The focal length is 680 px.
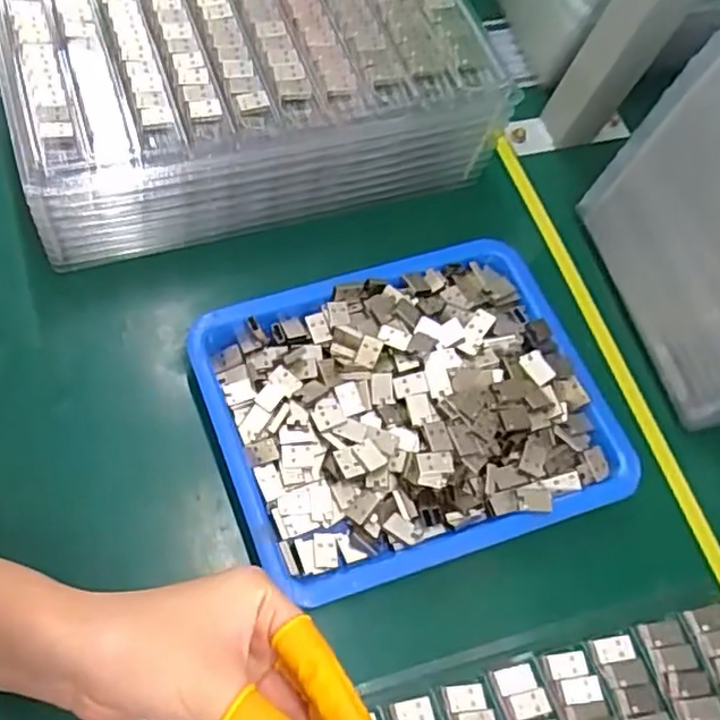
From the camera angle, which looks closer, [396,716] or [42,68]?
[396,716]

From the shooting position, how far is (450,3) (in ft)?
1.520

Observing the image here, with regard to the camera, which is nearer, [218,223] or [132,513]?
[132,513]

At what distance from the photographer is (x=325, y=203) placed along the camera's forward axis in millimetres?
458

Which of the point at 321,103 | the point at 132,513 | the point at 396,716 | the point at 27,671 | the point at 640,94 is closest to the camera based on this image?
the point at 27,671

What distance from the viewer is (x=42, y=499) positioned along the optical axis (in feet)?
1.185

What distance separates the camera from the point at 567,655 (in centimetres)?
37.1

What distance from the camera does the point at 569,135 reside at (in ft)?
1.745

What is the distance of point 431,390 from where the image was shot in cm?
39.4

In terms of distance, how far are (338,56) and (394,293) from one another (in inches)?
5.87

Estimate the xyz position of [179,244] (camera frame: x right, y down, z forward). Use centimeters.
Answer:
(-12.0, -7.5, 43.4)

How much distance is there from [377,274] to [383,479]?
12.5 centimetres

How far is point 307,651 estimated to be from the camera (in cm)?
25.9

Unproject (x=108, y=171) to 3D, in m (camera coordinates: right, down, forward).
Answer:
(-0.142, -0.105, 0.366)

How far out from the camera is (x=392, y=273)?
0.430 metres

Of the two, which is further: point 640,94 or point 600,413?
point 640,94

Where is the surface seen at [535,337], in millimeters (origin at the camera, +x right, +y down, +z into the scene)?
(96, -11, 424)

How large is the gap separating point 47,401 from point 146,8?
0.253m

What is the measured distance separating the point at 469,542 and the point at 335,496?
7.3 cm

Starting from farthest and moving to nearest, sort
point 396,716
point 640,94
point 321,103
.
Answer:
point 640,94 → point 321,103 → point 396,716

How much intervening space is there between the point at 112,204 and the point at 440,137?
20.4cm

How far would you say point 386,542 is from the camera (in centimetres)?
37.2

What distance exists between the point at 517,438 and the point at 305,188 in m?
0.198
